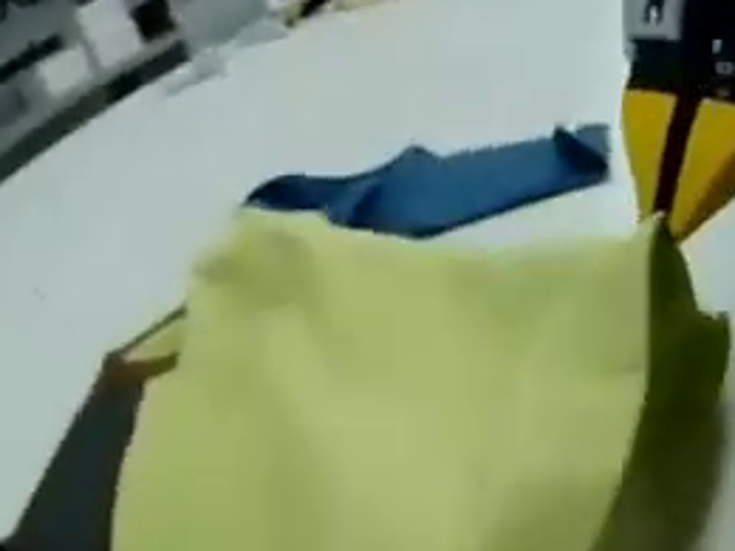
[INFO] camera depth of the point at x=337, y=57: 35.7 in
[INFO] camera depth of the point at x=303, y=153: 23.1 in
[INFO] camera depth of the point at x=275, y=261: 13.1 in
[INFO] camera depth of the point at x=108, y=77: 89.2 in
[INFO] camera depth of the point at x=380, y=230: 16.2 in
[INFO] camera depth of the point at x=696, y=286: 11.8 in
